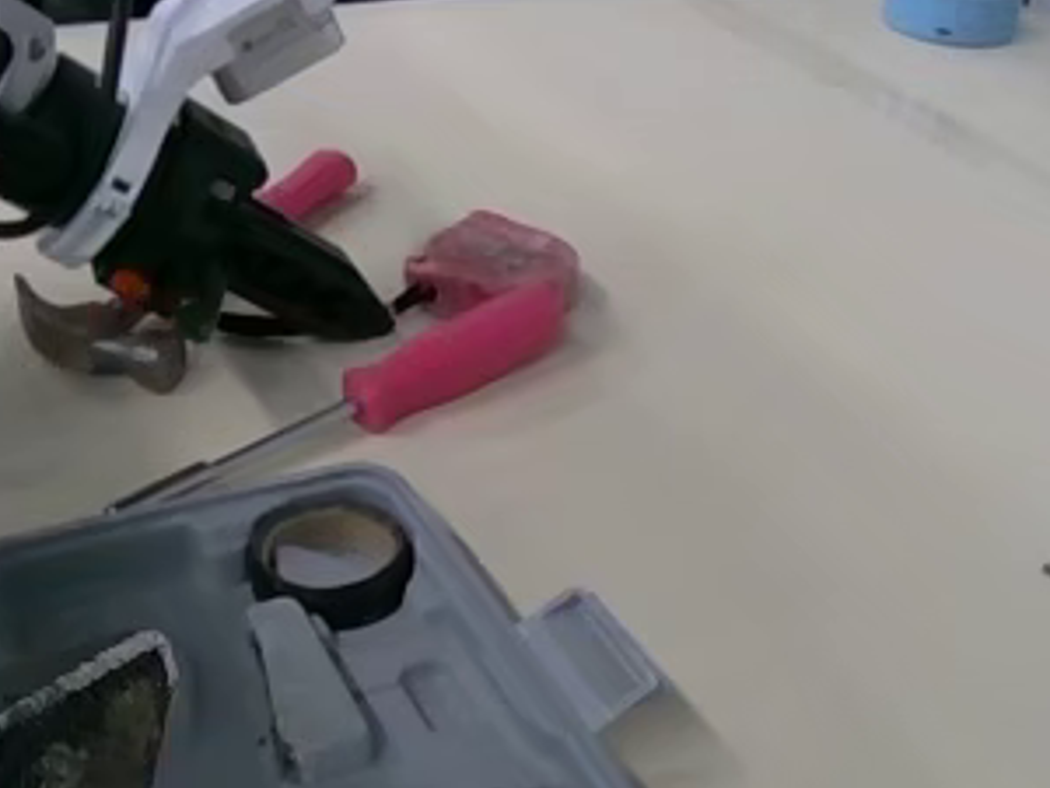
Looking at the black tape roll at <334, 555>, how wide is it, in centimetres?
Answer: About 4.3 centimetres
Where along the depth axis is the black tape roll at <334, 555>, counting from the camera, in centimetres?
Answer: About 36.8 centimetres
